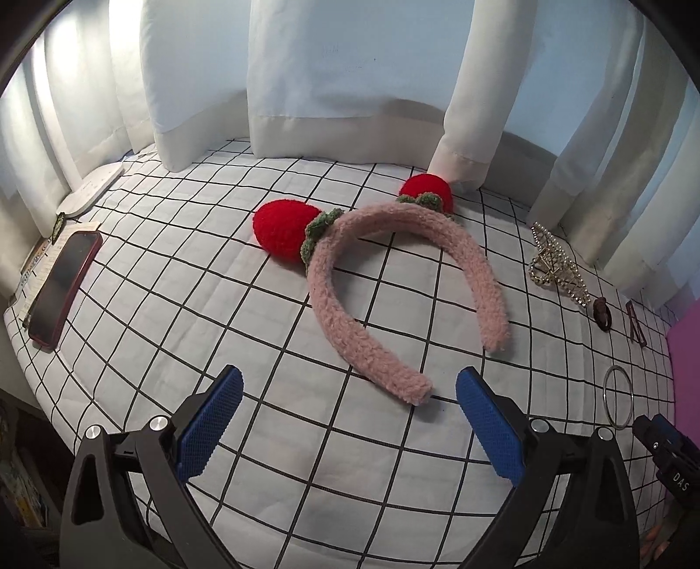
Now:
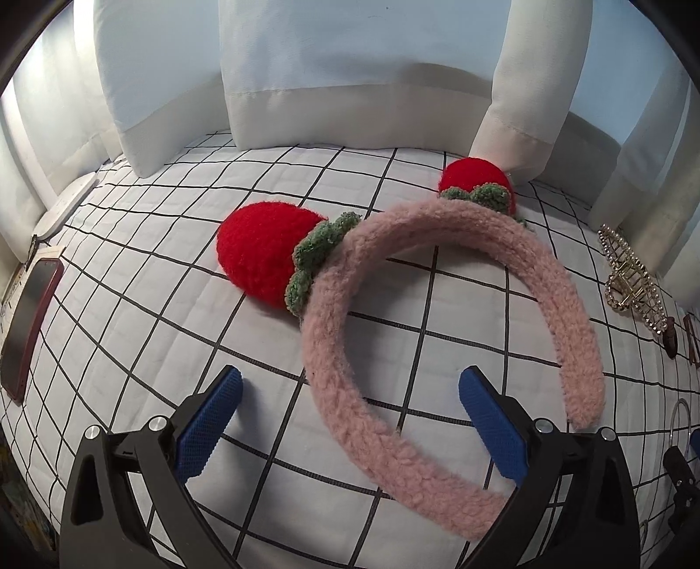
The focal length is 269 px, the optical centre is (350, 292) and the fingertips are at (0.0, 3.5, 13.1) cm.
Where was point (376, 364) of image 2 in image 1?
[350, 295]
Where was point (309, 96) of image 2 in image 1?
[313, 124]
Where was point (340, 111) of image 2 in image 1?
[335, 135]
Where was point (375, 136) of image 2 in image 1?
[361, 154]
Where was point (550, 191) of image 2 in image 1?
[496, 197]
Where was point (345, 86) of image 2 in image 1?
[340, 117]
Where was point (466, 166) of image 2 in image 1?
[419, 179]
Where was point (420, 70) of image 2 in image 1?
[396, 105]
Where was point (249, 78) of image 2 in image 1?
[270, 105]
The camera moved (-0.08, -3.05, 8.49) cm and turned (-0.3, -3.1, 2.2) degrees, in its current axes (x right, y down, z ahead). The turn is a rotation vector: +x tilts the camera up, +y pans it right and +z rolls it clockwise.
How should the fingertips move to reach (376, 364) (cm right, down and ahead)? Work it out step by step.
In image 1: (350, 295)
Lens distortion: small
Without the rotation = (350, 295) rotated by (0.3, 3.1, -2.2) degrees = (365, 293)
Shift in y = 293 − 364 = -71 px
Pixels from centre = 293 − 292 = 1 px
Depth = (focal length × move down − pixels from centre × move ahead) / shift = (269 × (-3.05) − 1 × 8.49) / (-71) = (-820.45 − 8.49) / (-71) = -828.94 / (-71) = 11.7 cm
Right of the camera = (x − centre x) × depth / focal length = (376 − 350) × 11.7 / 269 = 1.1 cm
Down from the camera = (y − centre y) × depth / focal length = (364 − 292) × 11.7 / 269 = 3.1 cm
From the fingertips = (right, down, depth) − fingertips = (1.1, 3.1, 11.7) − (0.0, 3.5, 13.1) = (1.1, -0.4, -1.4) cm
If I closed now, would that point be between the fingertips? yes
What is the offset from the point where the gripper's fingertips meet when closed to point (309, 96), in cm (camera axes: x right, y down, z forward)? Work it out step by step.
In image 1: (313, 124)
Lens distortion: too large to triangulate
Depth ≈ 17.8 cm
Right of the camera ≈ -3.4 cm
Down from the camera ≈ -16.3 cm
From the fingertips = (right, down, depth) − fingertips = (-3.4, -16.3, 17.8) − (0.0, 3.5, 13.1) = (-3.4, -19.8, 4.7) cm
If I closed now, would that point be between the fingertips? no
